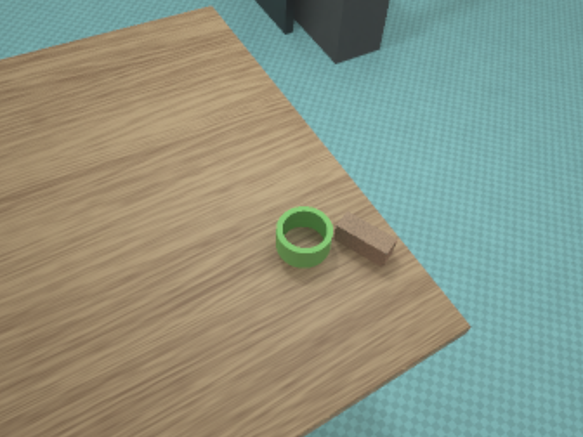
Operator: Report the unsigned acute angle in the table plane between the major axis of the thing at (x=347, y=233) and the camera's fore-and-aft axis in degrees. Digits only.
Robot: 59
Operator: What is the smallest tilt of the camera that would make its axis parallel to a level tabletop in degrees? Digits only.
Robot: 55
